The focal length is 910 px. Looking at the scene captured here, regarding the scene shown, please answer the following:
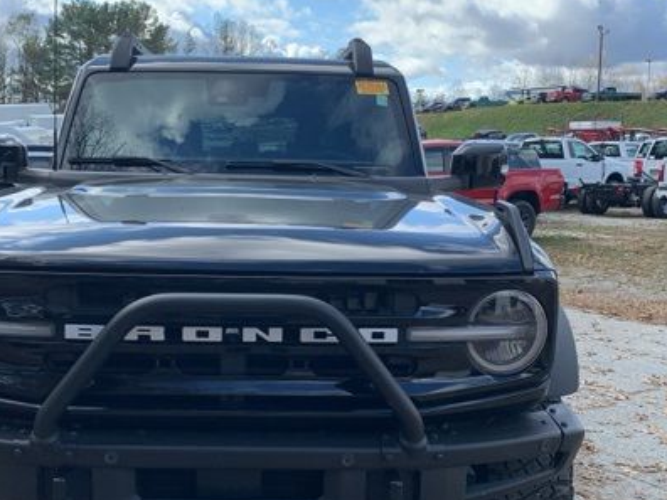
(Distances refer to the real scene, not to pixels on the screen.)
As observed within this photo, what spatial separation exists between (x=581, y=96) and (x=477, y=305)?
72.1 metres

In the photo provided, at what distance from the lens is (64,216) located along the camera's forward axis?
9.22ft

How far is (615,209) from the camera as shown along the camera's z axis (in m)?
25.8

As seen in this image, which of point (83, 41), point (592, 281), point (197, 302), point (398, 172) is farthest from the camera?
point (83, 41)

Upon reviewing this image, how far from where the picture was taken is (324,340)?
2.43 metres

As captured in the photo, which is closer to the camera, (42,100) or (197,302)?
(197,302)

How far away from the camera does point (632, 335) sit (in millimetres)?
8419

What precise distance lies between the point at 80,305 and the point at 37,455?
0.41 m

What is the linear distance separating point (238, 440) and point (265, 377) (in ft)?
0.60

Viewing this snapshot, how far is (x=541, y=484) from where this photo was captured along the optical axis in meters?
2.69

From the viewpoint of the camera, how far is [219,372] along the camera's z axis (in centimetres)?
243

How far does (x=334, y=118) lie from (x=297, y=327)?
1.92 metres

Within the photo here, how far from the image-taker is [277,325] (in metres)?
2.42

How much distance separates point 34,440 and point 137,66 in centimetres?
241

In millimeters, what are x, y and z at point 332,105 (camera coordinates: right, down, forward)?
(-6, -662, 4195)

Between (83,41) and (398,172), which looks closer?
(398,172)

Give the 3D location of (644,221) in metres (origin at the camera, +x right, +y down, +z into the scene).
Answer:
(7.06, -0.64, 21.38)

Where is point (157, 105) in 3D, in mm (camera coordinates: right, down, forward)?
(-795, -655, 4084)

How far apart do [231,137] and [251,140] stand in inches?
3.6

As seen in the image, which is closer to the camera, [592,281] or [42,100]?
[592,281]

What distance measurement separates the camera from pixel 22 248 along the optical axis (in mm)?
2486

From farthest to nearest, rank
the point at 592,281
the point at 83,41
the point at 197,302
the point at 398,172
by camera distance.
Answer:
the point at 83,41, the point at 592,281, the point at 398,172, the point at 197,302

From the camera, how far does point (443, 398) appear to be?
8.26 ft
